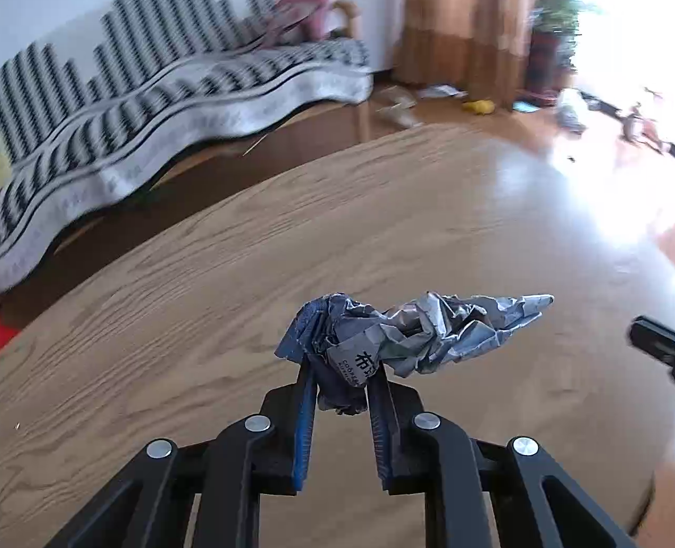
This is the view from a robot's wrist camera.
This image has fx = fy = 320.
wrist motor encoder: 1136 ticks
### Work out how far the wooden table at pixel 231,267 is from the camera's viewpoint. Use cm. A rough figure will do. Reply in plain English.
30 cm from the camera.

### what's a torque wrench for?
It tightens a bolt or nut to a set torque.

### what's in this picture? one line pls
A black gripper holds a crumpled wrapper above a wooden table, with a patterned seat cover in the background.

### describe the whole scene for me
Two black gripper jaws are pinching a crumpled silvery-blue wrapper over a wood-grain tabletop. Behind it is a seat draped in a black-and-white patterned cover, and there are orange-brown curtains, a plant and some clutter on the floor. Bright light comes in at the upper right and shines off the table.

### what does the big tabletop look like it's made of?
It looks like wood, going by the visible grain.

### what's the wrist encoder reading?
1136 ticks

